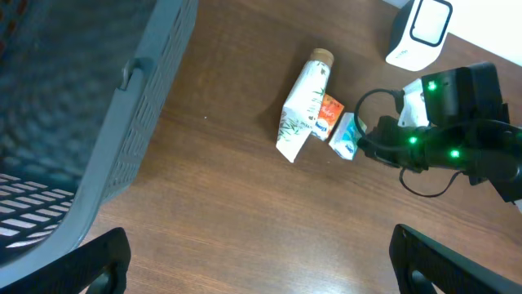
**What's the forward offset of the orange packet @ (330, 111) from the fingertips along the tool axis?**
Approx. 40.3 cm.

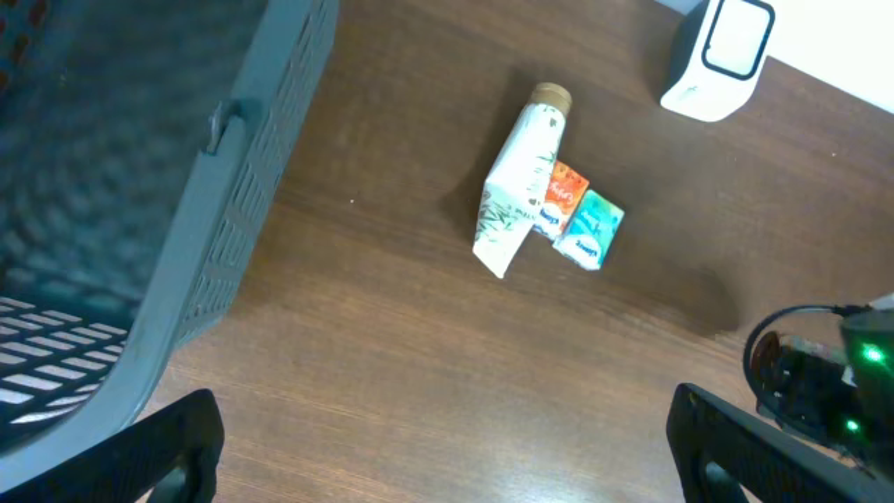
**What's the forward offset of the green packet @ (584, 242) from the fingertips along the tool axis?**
Approx. 37.3 cm.

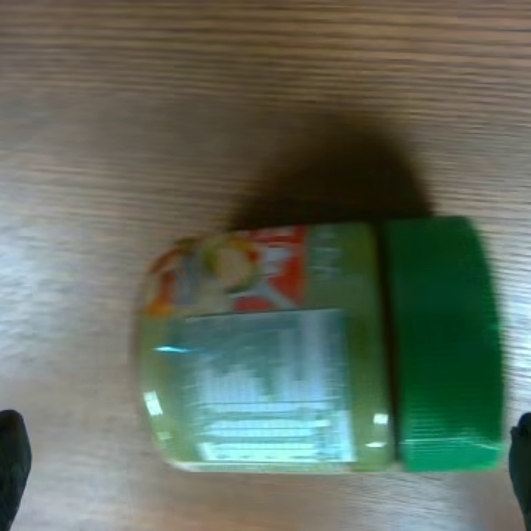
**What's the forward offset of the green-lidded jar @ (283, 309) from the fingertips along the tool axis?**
Approx. 2.4 cm.

